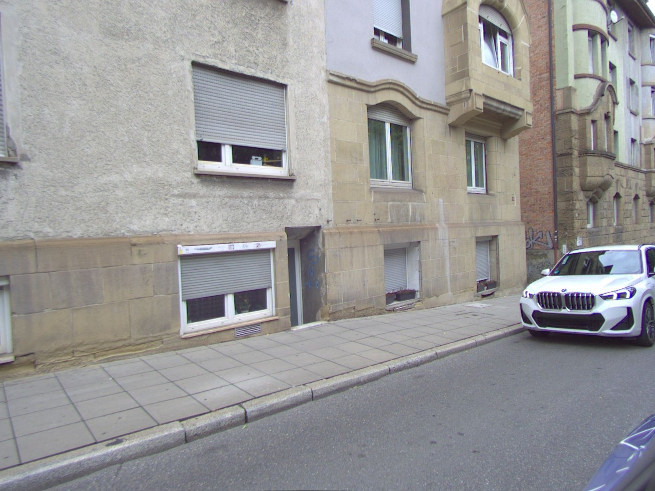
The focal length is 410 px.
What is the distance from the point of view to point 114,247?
5.34m

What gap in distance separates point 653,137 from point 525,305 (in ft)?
84.0

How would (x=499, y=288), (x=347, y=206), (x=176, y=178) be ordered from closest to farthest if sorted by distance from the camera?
(x=176, y=178), (x=347, y=206), (x=499, y=288)

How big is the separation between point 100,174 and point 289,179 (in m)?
3.19

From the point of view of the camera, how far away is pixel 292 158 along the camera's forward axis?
7.50 metres

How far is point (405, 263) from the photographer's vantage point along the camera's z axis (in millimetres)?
10337

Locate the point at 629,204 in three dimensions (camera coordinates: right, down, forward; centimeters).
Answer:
(1641, -213, 2292)

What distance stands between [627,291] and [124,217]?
25.4 ft

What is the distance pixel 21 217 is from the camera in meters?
4.73

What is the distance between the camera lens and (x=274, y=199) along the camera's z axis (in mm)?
7190

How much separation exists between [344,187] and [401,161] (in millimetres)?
3940

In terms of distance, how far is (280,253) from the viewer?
7203 mm

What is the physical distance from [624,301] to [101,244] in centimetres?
763

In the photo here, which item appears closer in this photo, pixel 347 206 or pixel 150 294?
pixel 150 294

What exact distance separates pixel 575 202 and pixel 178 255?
17.1 m

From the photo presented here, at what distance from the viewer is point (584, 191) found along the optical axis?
17.9 m

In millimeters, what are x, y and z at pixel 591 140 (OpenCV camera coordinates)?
(11098, -4272, 17647)

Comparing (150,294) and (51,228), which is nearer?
(51,228)

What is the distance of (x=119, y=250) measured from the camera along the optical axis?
5.39 metres

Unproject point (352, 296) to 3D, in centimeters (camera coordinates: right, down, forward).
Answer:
(50, 101, 841)

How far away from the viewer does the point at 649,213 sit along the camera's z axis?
84.7 feet

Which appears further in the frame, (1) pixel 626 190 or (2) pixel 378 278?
(1) pixel 626 190

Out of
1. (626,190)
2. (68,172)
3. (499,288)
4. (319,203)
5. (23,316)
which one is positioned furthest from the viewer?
(626,190)
